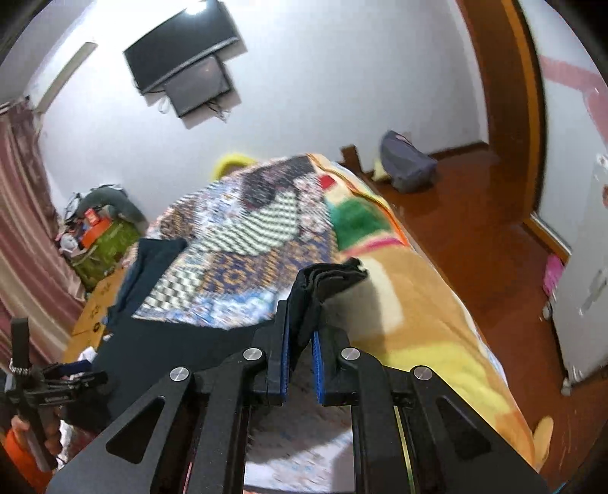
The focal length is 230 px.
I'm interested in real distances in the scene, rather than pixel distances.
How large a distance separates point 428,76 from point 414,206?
106.7cm

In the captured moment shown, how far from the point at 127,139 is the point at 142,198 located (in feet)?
1.666

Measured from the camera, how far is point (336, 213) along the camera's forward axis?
44.8 centimetres

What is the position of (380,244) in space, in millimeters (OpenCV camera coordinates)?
(127, -11, 343)

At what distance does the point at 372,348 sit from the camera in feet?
0.687

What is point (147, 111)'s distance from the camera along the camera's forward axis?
1.169 meters

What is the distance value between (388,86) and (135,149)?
186.8 cm

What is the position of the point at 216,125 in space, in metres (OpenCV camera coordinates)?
(-0.534, -0.836, 1.332)

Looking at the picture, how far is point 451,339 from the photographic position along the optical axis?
193mm

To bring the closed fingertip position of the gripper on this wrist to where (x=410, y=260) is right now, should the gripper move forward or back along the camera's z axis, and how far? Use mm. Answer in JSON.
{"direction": "forward", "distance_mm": 159}

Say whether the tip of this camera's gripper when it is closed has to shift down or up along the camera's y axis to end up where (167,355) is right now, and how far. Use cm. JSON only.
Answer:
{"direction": "down", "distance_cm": 10.7}

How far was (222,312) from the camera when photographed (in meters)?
0.369

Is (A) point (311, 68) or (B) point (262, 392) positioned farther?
(A) point (311, 68)

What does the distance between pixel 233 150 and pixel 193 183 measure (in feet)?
1.285

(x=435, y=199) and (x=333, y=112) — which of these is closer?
(x=435, y=199)

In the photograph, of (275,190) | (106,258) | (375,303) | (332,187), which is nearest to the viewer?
(375,303)

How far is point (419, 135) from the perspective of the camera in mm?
1470

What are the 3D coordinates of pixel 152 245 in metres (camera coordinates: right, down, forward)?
(-0.469, -0.020, 0.659)

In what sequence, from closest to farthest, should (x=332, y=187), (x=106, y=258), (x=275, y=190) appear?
(x=332, y=187)
(x=275, y=190)
(x=106, y=258)

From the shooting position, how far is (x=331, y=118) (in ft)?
4.539

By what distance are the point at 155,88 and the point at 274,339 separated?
177.2cm

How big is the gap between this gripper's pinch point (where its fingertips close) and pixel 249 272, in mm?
347

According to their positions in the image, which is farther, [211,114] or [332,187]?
[211,114]

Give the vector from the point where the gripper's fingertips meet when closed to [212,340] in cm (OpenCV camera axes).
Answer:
(-12.0, 8.8, 17.1)

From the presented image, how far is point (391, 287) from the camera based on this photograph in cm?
25.3

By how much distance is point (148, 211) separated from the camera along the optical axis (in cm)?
162.4

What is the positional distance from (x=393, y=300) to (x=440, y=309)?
0.194 ft
